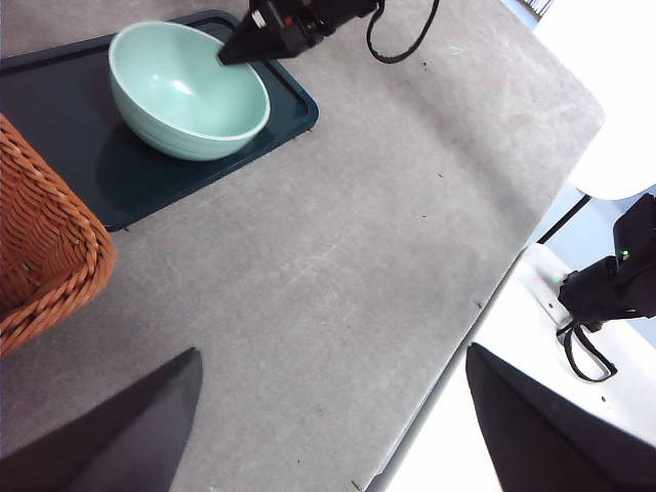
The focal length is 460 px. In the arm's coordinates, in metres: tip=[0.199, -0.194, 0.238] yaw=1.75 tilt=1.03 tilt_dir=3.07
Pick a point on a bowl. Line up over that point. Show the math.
Bowl: pixel (197, 108)
Going straight down, the gripper lands at: (203, 486)
Error right in the picture ≈ -0.058 m
Error up in the picture ≈ 0.298 m
Picture right, in the arm's axes = (cos(yaw), sin(yaw)) = (cos(1.75), sin(1.75)) = (-0.178, 0.984)
Picture up, in the arm's axes = (-sin(yaw), cos(yaw)) = (-0.984, -0.178)
Move = error right × picture right + error up × picture up = -0.058 × (-0.178, 0.984) + 0.298 × (-0.984, -0.178) = (-0.283, -0.110) m
Target = tip + move = (0.199, -0.194) + (-0.283, -0.110) = (-0.084, -0.304) m
Length of the move = √((-0.283)² + (-0.110)²) = 0.304 m
Lined up to begin with (within 0.02 m)? 0.304 ≥ 0.02, so no
